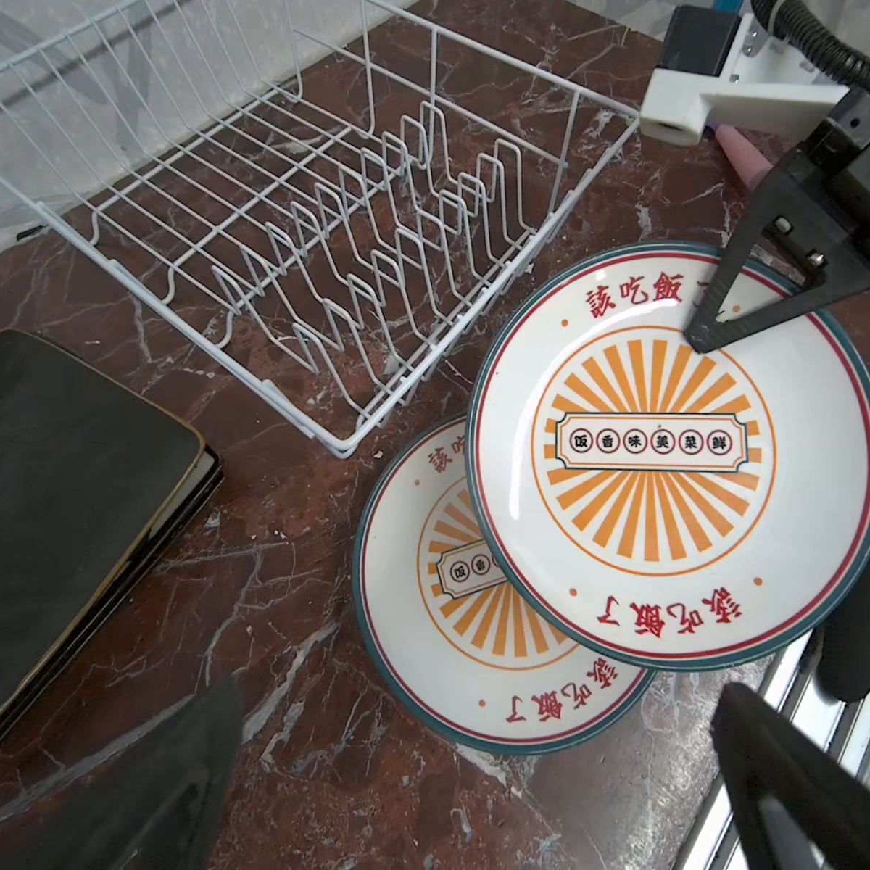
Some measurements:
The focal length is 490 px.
Is the large round plate located at (678, 478) less than 500 millimetres from where the fingers end? Format: JSON
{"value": true}
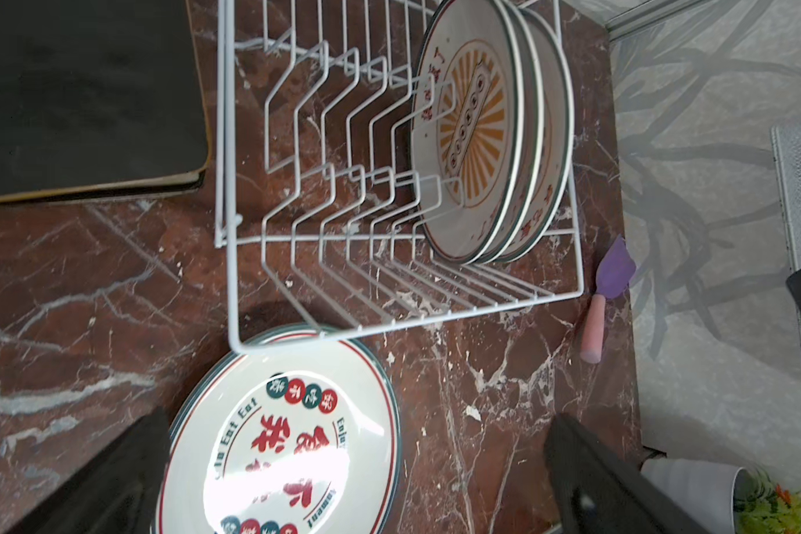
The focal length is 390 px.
Is the round white plate located at (468, 132) less than 630 millimetres from where the fingers end? Format: JSON
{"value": true}
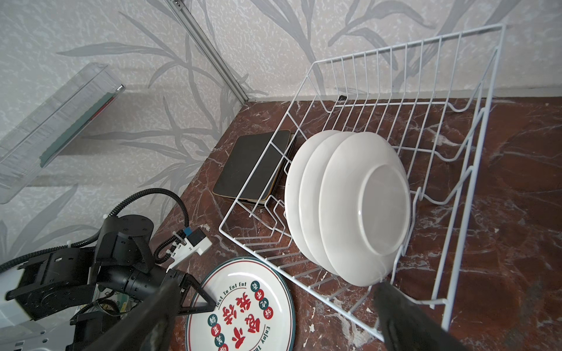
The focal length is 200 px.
Is the round white plate located at (250, 322) less than 200 millimetres from where the fingers end? Format: JSON
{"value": false}
